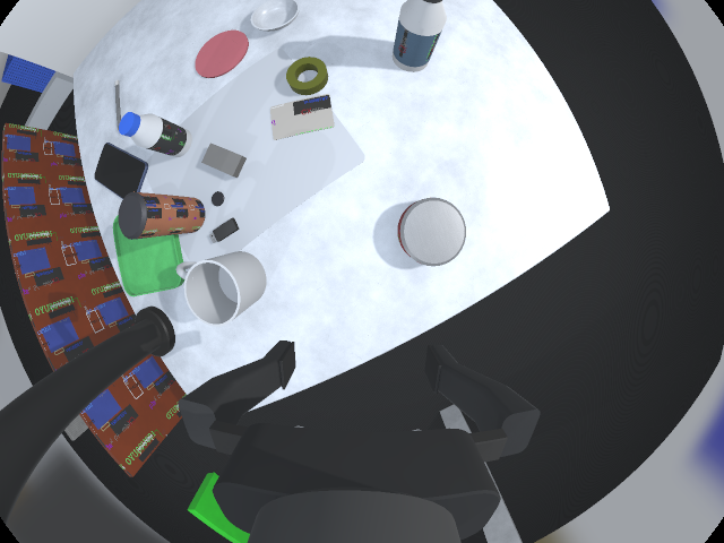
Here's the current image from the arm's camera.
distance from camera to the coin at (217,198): 0.343 m
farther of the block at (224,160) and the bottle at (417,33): the block
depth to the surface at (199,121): 0.322 m
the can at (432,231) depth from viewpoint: 0.319 m
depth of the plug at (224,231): 0.345 m
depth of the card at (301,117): 0.324 m
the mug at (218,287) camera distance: 0.358 m
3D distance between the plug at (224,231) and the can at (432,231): 0.279 m
